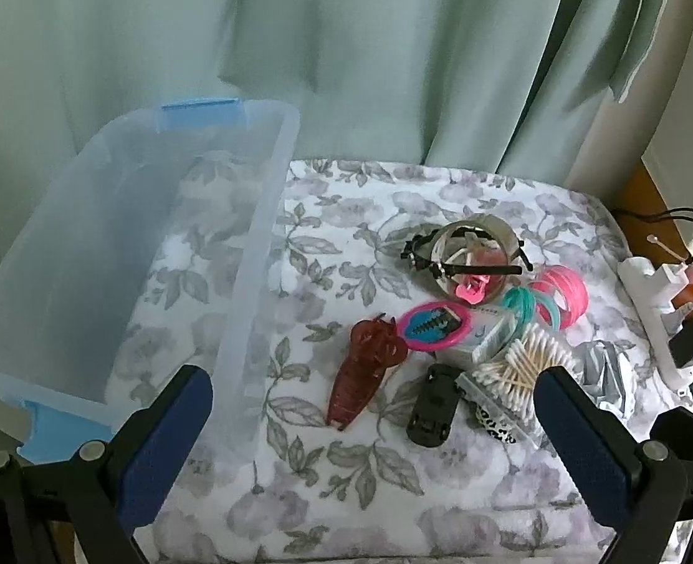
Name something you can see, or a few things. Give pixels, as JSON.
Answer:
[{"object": "clear bin", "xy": [248, 267]}]

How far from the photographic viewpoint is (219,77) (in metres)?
0.447

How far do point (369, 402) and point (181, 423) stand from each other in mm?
246

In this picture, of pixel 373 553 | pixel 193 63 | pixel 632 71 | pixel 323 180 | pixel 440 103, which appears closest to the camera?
pixel 373 553

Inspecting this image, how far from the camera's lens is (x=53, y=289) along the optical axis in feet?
0.817

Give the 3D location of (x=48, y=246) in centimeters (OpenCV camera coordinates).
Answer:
(-24.5, -2.4, 24.3)

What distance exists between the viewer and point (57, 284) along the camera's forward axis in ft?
0.833

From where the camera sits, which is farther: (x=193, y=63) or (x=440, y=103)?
(x=440, y=103)

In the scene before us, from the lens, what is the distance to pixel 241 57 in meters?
0.413

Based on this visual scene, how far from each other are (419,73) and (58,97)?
1.369 ft

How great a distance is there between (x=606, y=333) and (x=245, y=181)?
500 mm

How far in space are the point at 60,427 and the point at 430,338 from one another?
11.69 inches

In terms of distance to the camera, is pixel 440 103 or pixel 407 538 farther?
pixel 440 103

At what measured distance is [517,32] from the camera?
31.9 centimetres

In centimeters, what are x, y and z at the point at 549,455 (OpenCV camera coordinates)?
(17.7, 15.7, 28.2)

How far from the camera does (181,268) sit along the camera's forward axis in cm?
40.7

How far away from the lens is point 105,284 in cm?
32.8

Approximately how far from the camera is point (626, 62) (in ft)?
0.996
